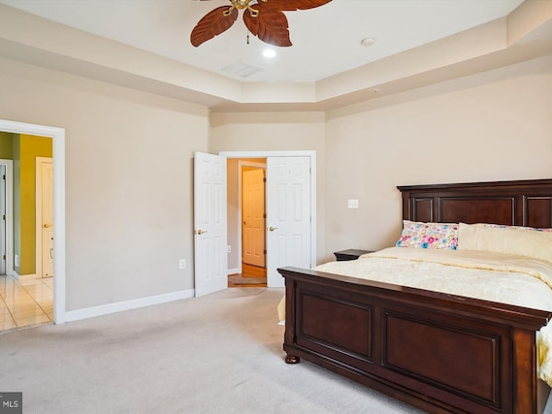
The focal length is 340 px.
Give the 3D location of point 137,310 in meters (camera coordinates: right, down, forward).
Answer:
(-1.61, 1.20, 3.90)

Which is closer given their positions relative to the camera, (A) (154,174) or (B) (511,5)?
(B) (511,5)

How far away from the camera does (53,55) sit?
3.10 m

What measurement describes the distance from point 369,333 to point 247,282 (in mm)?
3480

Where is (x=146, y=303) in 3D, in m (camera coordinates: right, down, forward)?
(-1.59, 1.18, 4.11)

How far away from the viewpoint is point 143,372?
2.42m

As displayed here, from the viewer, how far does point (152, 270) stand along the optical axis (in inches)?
165

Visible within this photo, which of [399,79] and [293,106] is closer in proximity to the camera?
[399,79]

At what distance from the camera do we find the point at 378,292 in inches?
81.6

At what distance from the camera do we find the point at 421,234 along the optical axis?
361 cm

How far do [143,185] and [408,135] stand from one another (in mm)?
3313

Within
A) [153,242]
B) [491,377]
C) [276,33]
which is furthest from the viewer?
[153,242]

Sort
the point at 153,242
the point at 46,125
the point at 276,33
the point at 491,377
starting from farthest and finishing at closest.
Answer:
the point at 153,242 > the point at 46,125 > the point at 276,33 > the point at 491,377

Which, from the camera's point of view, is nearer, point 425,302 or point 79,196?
point 425,302

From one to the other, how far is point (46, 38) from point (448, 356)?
3.92 metres

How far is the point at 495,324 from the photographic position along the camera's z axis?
1.67 m

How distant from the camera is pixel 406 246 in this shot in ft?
11.7

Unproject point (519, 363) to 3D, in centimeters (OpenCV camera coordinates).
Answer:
(112, 72, 161)

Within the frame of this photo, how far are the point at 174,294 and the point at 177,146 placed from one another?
1.92 meters

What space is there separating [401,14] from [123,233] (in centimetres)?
361

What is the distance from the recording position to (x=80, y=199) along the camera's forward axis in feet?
11.8

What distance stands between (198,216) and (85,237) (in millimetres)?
1378

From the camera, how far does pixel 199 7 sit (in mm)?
2848
